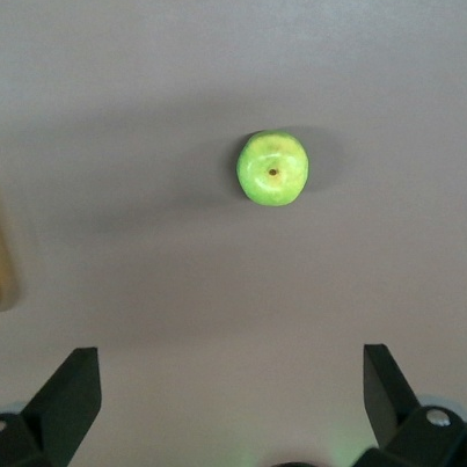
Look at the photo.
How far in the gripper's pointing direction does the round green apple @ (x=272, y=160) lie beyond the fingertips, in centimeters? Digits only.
30
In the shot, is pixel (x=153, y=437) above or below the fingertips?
below
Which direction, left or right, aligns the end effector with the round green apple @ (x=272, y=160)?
right
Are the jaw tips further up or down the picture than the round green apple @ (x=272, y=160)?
down
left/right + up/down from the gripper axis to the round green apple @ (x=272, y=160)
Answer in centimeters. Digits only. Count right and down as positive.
3, -6
